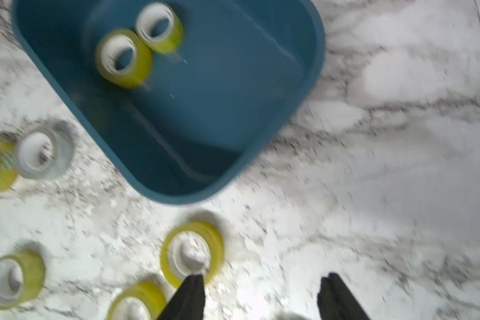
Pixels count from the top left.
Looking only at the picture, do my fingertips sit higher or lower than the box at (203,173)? Lower
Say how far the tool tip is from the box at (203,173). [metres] About 0.153m
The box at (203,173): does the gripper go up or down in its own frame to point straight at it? Down
